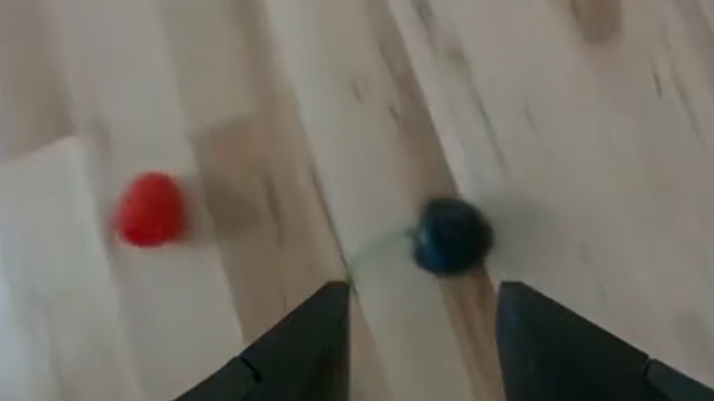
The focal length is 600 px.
Query: What's the camera depth reading for the spot at pixel (603, 357) in cm?
Result: Somewhere near 7.4 cm.
Query: How far is the spot at pixel (374, 252) from where the picture was taken in cm?
Result: 20.8 cm from the camera.
Query: Of the spot at pixel (202, 146) and the spot at pixel (681, 213), which sits deeper in the scene?
Result: The spot at pixel (202, 146), I'd say.
Query: Please give distance of the spot at pixel (474, 309) from the spot at pixel (374, 252). [cm]
Result: Straight line: 3.9 cm.
Query: Can you tell if the spot at pixel (135, 182) is more than 40 cm away from the camera? True or false?
Result: false
